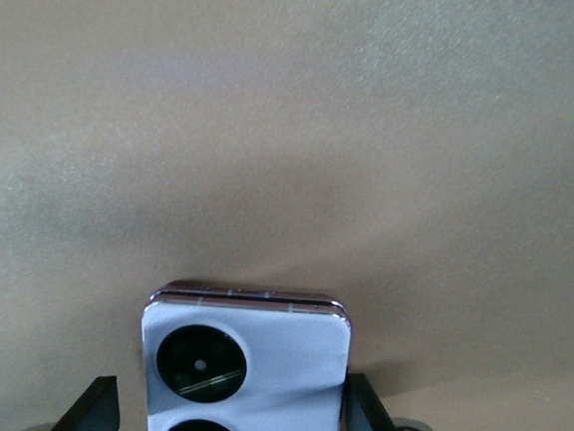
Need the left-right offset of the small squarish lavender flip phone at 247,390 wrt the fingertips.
Right 0.007 meters
